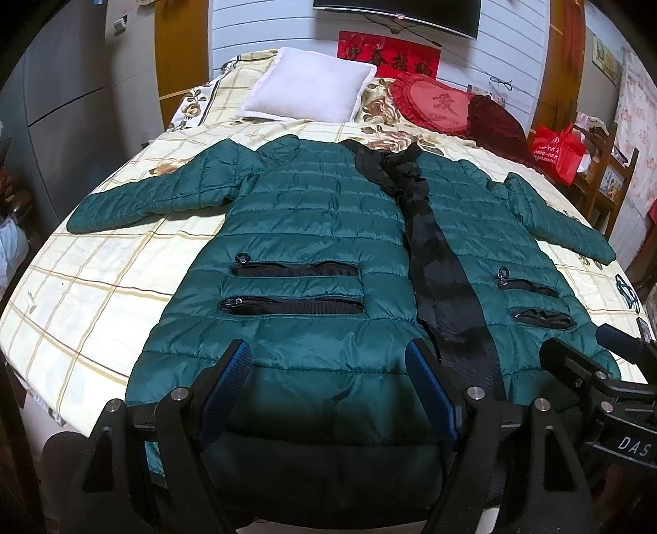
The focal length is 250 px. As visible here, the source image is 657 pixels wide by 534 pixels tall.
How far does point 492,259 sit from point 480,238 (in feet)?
0.126

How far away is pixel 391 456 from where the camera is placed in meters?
0.106

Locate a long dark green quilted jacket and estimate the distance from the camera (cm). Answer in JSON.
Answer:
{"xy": [304, 230], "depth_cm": 24.8}

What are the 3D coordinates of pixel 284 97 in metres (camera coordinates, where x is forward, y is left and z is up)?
(0.673, 0.147, 0.585)

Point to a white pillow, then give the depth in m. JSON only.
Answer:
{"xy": [312, 86], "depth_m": 0.672}

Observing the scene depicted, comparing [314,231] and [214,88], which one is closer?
[314,231]

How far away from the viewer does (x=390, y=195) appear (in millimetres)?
318

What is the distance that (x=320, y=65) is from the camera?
671mm

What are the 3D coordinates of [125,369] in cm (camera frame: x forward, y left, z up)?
(15.9, 18.1, -8.3)

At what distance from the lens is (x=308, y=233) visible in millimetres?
246

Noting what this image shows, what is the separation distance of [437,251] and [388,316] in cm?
11.2

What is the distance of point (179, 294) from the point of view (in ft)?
0.619

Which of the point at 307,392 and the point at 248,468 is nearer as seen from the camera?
the point at 248,468

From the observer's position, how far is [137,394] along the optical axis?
4.66 inches

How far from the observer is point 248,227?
250 millimetres

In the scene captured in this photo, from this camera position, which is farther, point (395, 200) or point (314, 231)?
point (395, 200)

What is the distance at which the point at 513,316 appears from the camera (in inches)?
7.44

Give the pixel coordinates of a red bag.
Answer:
(559, 152)

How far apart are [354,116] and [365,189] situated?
622 mm

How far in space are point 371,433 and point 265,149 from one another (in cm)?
45.2

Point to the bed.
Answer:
(103, 279)
